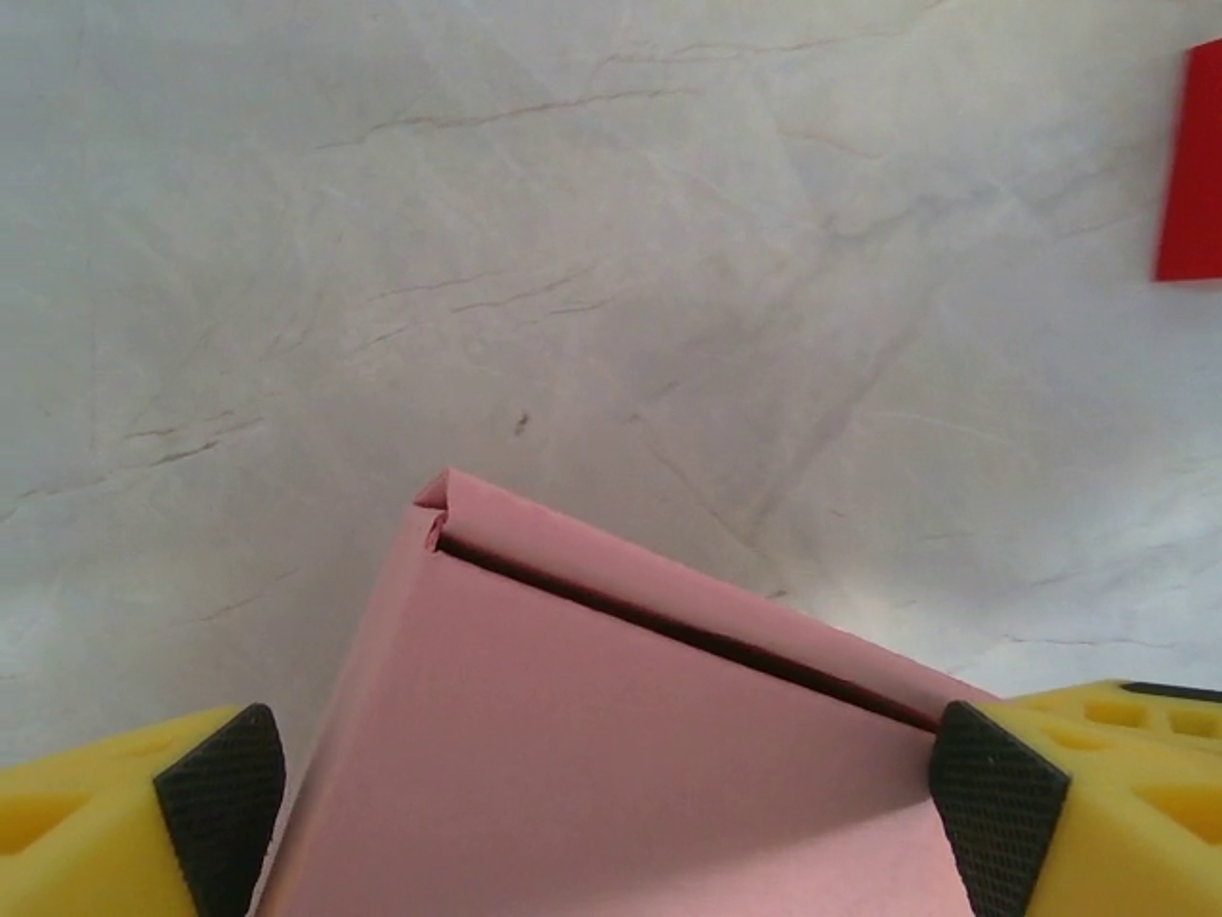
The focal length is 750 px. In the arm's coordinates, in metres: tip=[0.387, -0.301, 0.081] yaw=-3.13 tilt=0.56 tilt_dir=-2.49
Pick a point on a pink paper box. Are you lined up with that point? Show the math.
Pink paper box: at (575, 726)
Spot straight below the gripper: (606, 744)
Offset right in the picture ≈ -0.009 m
Offset up in the picture ≈ 0.010 m
Picture right, in the arm's axes = (cos(yaw), sin(yaw)) = (cos(-3.13), sin(-3.13)) = (-1.000, -0.012)
Picture up, in the arm's axes = (-sin(yaw), cos(yaw)) = (0.012, -1.000)
Move = offset right × picture right + offset up × picture up = -0.009 × (-1.000, -0.012) + 0.010 × (0.012, -1.000) = (0.009, -0.010) m
Target = tip + move = (0.387, -0.301) + (0.009, -0.010) = (0.396, -0.311) m
Length of the move = √(0.009² + (-0.010)²) = 0.013 m
Lined up (within 0.02 m)? 0.013 < 0.02, so yes
